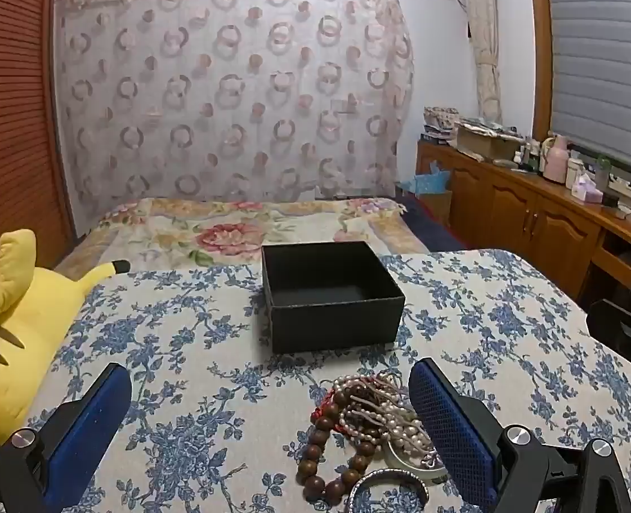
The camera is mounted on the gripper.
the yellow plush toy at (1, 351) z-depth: 0.361 meters
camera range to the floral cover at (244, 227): 1.328 meters
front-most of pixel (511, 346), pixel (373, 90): pixel (511, 346)
